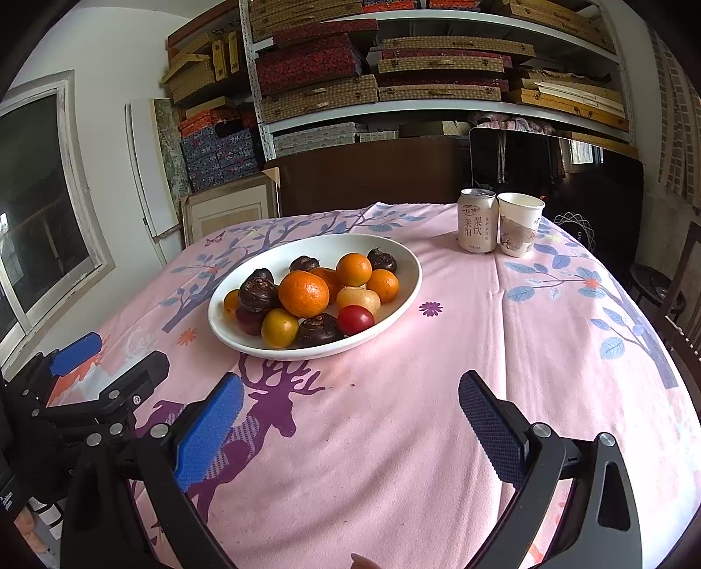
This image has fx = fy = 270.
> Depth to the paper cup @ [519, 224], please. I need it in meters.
0.315
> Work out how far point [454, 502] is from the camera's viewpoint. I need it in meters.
0.123
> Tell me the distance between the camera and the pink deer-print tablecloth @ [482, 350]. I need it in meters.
0.224
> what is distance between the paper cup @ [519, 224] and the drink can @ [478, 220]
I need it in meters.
0.063
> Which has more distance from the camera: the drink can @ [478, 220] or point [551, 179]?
point [551, 179]
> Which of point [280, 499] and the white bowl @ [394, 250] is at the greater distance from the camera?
white bowl @ [394, 250]
